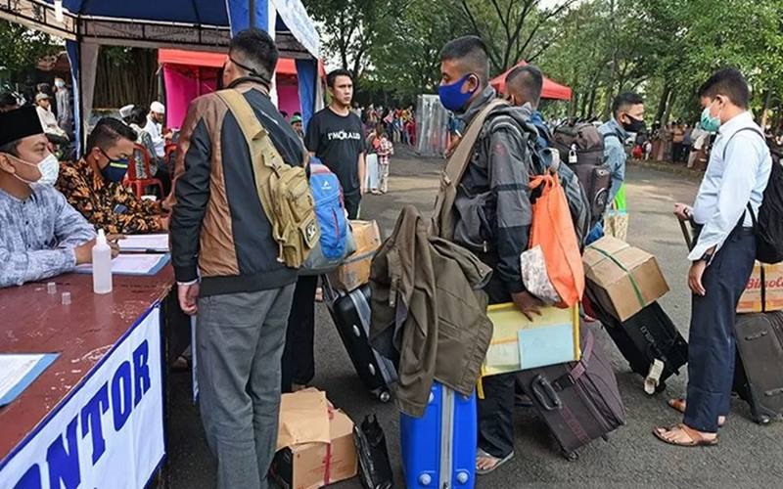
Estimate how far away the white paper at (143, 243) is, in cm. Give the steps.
Edge pixels: (118, 242), (168, 242)
True size ~ 27.8 cm
Size in the image = 168 - 118 = 50 px
Focal length ~ 620 px
Distance = focal length * true size / size in the image = 620 * 27.8 / 50 = 344.7 cm
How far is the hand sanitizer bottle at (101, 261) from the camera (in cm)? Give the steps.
Edge pixels: (101, 229), (102, 294)
True size ~ 26.5 cm
Size in the image = sqrt((102 - 101)**2 + (294 - 229)**2) = 65 px
Distance = focal length * true size / size in the image = 620 * 26.5 / 65 = 252.8 cm
